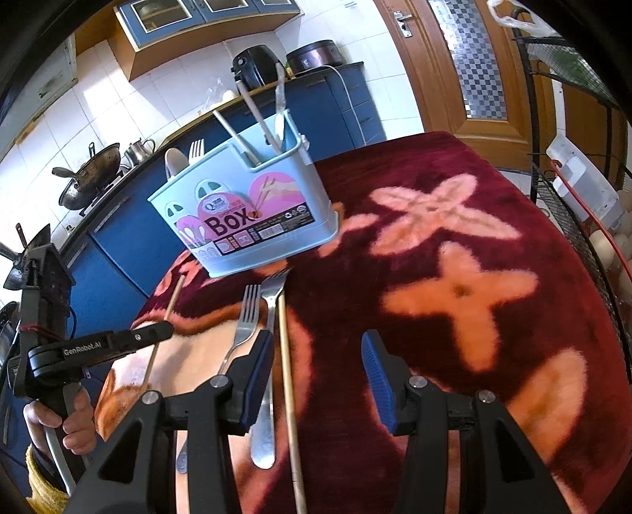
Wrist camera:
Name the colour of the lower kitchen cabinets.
The lower kitchen cabinets are blue.

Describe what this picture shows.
A gripper is held over a table with a dark red floral cloth, where forks and chopsticks lie in front of a pale blue utensil holder, with a kitchen counter and a wooden door behind.

How far off is the point at 470,123 from the fork @ 263,440, in centimetres?
About 156.5 cm.

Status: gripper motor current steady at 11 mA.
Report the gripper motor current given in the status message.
The gripper motor current is 11 mA.

Work out how far the point at 452,253 is from the camera's viewpoint. Give it in centimetres.
About 16.9 cm.

